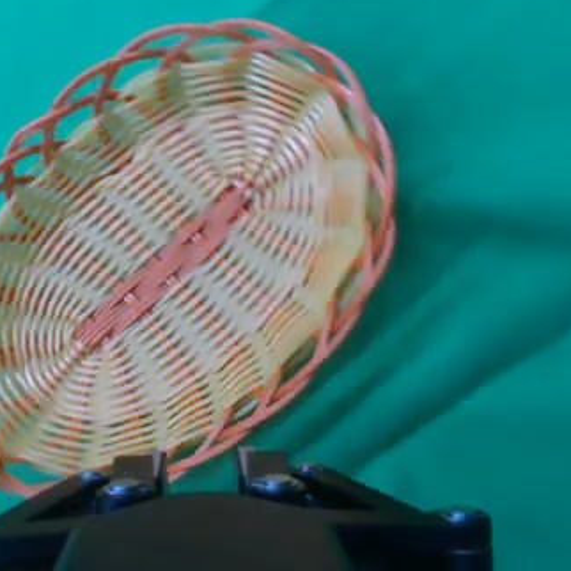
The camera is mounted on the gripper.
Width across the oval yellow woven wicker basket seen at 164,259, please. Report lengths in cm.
21.2 cm.

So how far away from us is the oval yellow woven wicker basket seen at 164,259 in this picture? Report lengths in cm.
33.6 cm.

